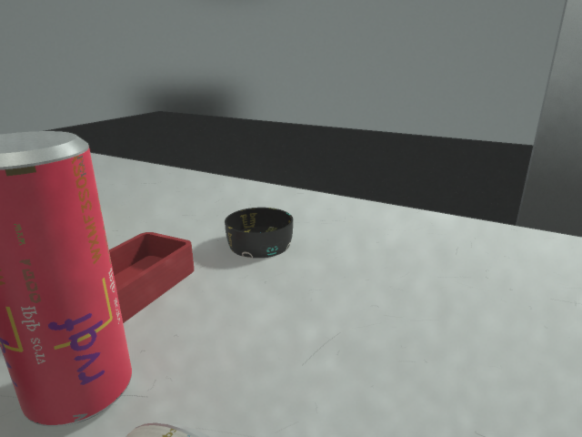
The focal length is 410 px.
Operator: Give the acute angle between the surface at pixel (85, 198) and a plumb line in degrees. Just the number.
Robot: 0
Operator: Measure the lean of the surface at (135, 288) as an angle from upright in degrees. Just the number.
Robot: 0
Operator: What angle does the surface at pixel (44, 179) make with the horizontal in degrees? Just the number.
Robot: 90
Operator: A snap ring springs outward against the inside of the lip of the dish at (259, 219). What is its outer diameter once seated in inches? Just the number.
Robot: 2.3
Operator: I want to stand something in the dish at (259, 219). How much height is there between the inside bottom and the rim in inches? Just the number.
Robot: 0.8
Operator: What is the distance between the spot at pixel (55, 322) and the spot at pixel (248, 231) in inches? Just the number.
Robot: 9.1
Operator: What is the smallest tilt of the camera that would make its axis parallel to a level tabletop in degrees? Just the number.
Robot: 22
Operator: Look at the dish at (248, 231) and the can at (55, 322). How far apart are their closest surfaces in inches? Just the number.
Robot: 5.5
